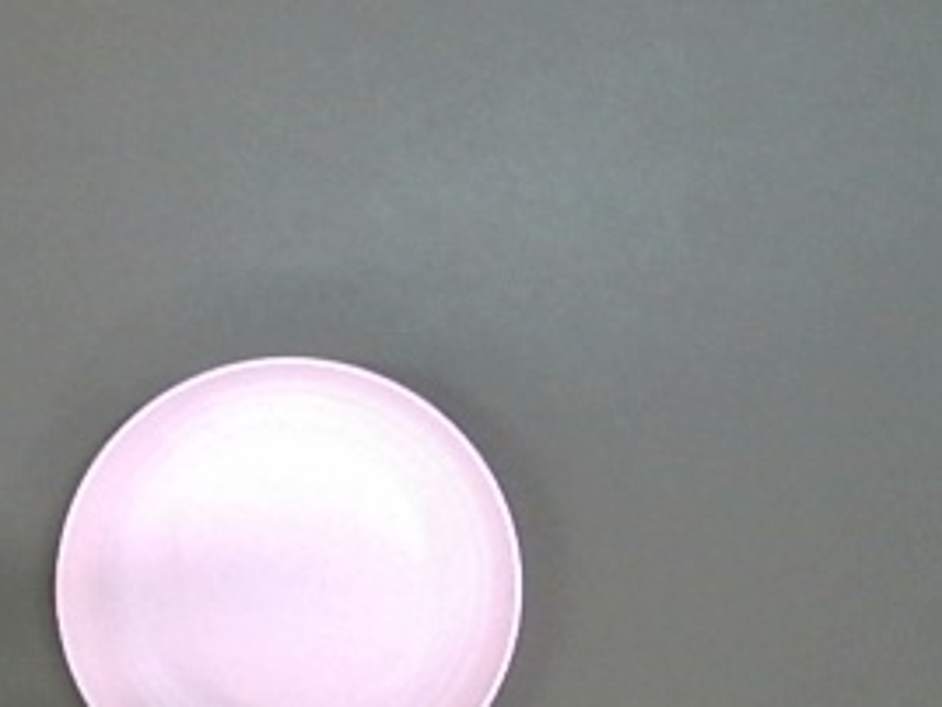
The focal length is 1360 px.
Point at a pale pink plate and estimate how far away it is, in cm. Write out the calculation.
Location: (292, 582)
Opposite edges: (54, 588), (523, 588)
Span in the image = 523 - 54 = 469 px
Physical span ≈ 20.0 cm
Distance = focal length · physical span / span in the image = 1360 · 20.0 / 469 = 58.0 cm
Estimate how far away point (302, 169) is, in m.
0.587
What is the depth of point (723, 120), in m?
0.587
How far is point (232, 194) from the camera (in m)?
0.587
